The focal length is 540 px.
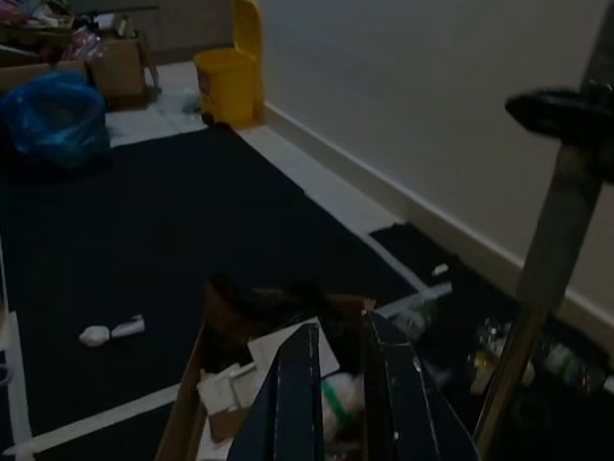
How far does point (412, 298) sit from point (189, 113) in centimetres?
96.3

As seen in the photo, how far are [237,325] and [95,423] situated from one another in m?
0.26

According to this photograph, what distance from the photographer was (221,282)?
0.73m

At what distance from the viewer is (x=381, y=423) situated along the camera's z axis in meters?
0.08

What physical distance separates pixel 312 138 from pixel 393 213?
1.077ft

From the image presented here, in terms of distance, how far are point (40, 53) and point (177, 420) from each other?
1069 millimetres

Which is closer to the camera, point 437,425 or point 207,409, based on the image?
point 437,425

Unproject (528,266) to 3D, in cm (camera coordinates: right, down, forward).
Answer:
(14.5, 2.4, 36.2)

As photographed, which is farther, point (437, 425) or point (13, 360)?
point (13, 360)

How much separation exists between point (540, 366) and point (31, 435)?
2.556 ft

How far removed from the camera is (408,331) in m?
0.90

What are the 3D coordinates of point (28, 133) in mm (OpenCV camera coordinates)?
(-632, -219, 1197)

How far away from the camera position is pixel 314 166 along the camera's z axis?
4.629ft

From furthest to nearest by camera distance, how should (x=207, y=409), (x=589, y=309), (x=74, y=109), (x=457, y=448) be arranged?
(x=74, y=109) > (x=589, y=309) > (x=207, y=409) > (x=457, y=448)

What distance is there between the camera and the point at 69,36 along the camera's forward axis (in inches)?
53.11

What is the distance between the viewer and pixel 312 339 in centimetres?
10.4

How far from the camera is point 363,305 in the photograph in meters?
0.79

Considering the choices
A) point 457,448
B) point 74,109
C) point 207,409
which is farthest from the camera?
point 74,109

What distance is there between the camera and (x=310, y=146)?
1444mm

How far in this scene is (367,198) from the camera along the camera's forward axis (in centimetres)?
129.4

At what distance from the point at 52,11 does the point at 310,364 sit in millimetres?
1719

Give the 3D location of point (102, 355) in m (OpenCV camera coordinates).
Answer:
(-0.330, 0.202, 0.856)

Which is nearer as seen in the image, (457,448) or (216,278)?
(457,448)
